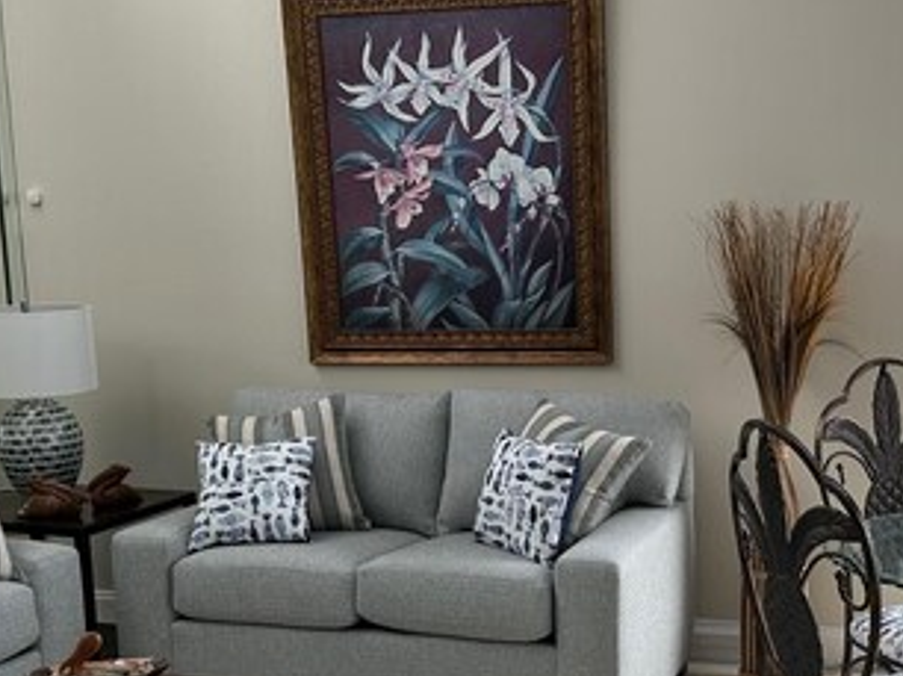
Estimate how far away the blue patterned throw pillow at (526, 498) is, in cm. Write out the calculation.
Endpoints: (538, 439), (511, 555)
Actual span ≈ 32.8 cm
Span in pixels = sqrt((538 - 511)^2 + (555 - 439)^2) = 119 px
Focal length ≈ 1470 px
Depth = focal length * actual span / span in pixels = 1470 * 32.8 / 119 = 405.2 cm
